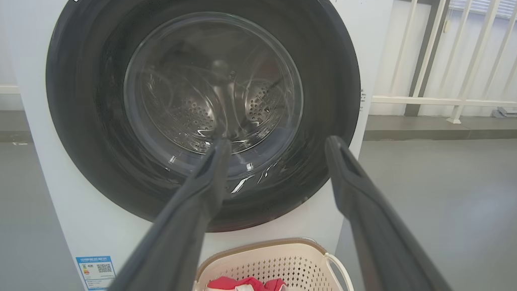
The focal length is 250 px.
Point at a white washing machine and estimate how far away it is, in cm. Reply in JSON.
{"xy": [196, 34], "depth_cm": 40.2}
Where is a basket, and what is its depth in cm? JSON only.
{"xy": [292, 259], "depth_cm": 60.6}
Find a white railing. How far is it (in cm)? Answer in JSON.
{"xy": [460, 101], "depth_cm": 167.4}
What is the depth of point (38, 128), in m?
0.395
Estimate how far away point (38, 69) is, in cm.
36.2
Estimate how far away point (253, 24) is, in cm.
38.7
